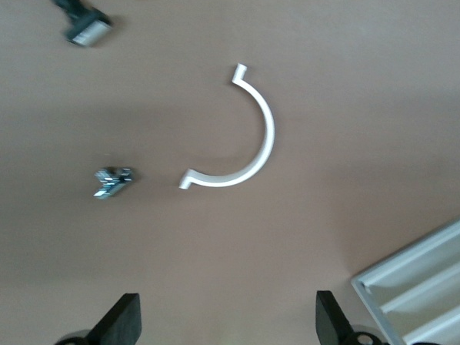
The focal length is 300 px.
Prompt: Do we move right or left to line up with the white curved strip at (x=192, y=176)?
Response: left

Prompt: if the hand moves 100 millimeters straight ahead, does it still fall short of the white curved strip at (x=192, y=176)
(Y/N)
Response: Y

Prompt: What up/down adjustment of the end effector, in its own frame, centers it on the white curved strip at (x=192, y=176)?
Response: up by 51 millimeters

